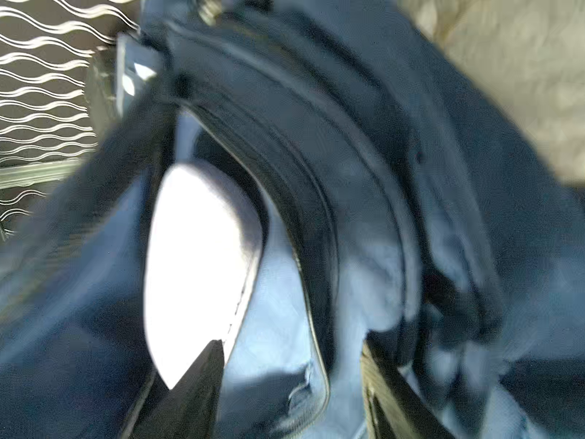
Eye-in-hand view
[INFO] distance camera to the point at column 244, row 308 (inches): 4
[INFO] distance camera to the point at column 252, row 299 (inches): 5
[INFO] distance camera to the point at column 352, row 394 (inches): 4
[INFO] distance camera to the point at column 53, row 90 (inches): 20
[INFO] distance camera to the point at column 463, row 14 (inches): 5
